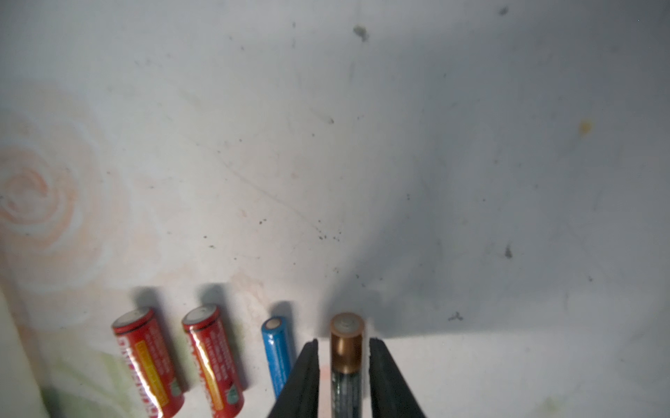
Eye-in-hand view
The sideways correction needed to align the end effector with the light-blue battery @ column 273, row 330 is 2.6 cm left.
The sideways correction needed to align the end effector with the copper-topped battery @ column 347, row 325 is 0.4 cm right.
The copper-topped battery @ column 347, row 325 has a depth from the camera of 9.4 cm.
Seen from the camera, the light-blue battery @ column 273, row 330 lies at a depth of 9.6 cm.
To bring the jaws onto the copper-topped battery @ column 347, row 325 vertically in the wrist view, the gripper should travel 0.8 cm up.
